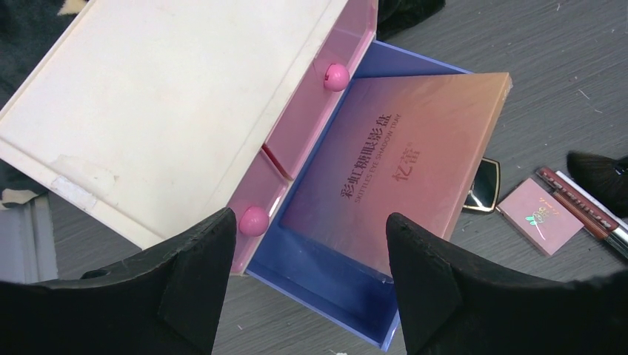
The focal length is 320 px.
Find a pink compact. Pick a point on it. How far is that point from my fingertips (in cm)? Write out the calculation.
Where the fingertips would meet: pixel (308, 218), depth ≈ 14.9 cm
Pink compact: pixel (530, 208), depth ≈ 35.6 cm
Forward = object depth - fingertip depth = 35.6 - 14.9 = 20.7 cm
Right of the fingertips ≈ 24.6 cm
Down from the fingertips ≈ 1.5 cm
Distance = √(forward² + right² + down²) = √(20.7² + 24.6² + 1.5²) = 32.2 cm
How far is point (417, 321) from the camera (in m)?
0.102
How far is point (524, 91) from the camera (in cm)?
40.7
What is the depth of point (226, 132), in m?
0.178
